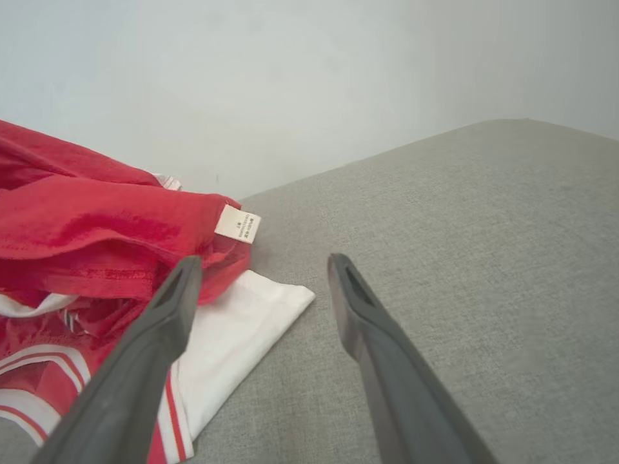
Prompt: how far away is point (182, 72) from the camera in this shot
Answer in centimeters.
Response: Depth: 56.3 centimeters.

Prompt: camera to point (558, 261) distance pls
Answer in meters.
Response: I'd estimate 0.222 meters.

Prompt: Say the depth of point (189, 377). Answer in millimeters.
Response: Roughly 198 millimeters from the viewpoint.

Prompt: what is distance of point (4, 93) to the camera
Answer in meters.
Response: It's roughly 0.530 meters from the lens.

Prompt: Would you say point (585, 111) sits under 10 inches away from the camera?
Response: no

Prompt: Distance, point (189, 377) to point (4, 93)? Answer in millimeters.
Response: The distance is about 680 millimeters.

